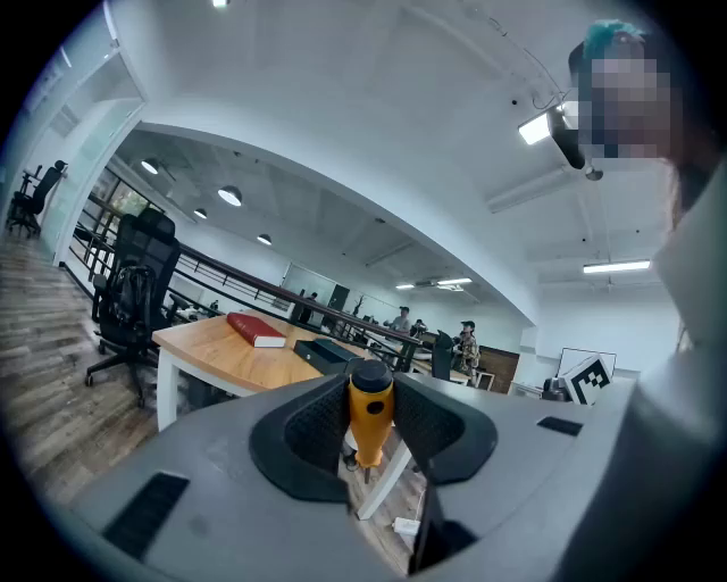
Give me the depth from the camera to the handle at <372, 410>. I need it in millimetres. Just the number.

96

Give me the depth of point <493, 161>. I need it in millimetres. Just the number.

1748

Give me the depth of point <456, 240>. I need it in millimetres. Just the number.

2127

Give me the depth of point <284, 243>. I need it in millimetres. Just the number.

5600

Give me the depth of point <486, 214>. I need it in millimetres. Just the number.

2450

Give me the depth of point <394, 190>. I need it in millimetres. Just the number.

1824

